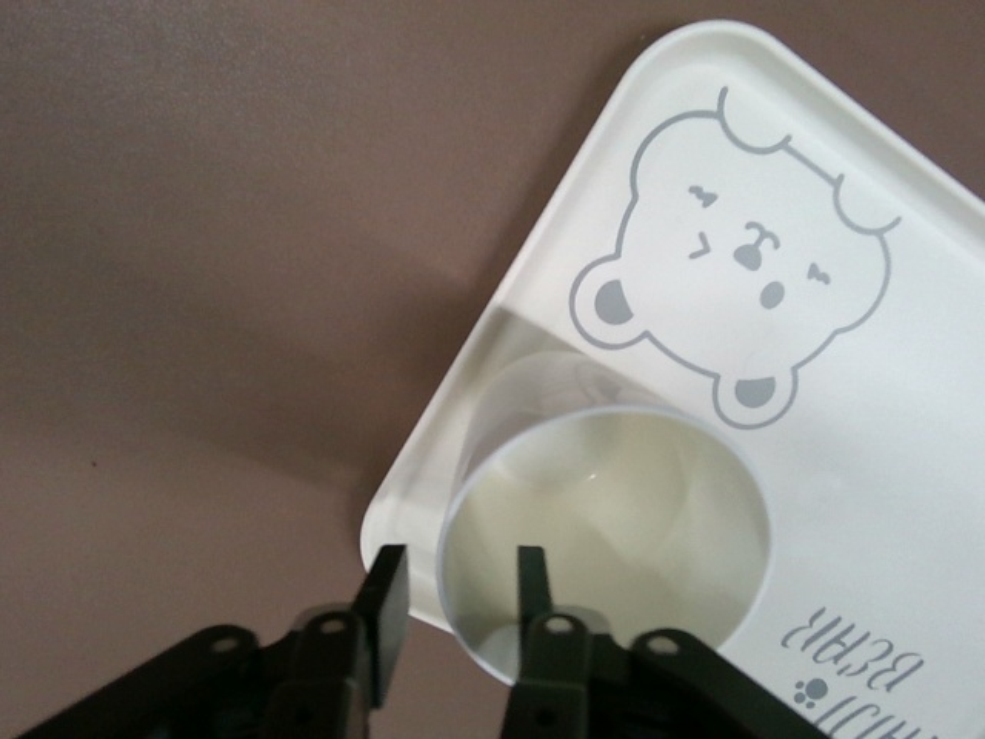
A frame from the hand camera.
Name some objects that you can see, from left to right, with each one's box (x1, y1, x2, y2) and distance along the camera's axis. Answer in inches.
1. white tray: [362, 22, 985, 739]; 7.8 in
2. white plastic cup: [437, 351, 771, 682]; 7.3 in

